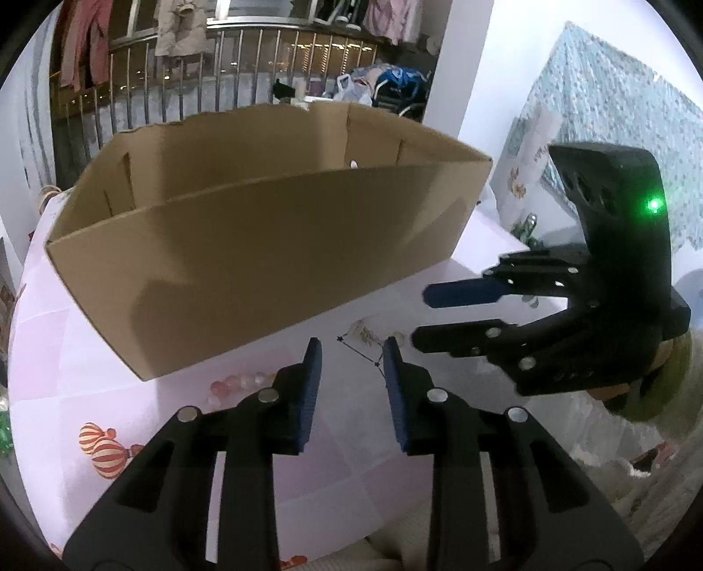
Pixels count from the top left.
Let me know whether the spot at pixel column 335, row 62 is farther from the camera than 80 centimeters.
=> yes
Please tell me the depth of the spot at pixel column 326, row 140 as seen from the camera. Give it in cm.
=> Close to 32.9 centimeters.
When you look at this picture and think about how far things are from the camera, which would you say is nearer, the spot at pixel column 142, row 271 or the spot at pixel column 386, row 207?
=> Closer: the spot at pixel column 142, row 271
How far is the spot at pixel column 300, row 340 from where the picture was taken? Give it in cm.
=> Maybe 18.0 centimeters.
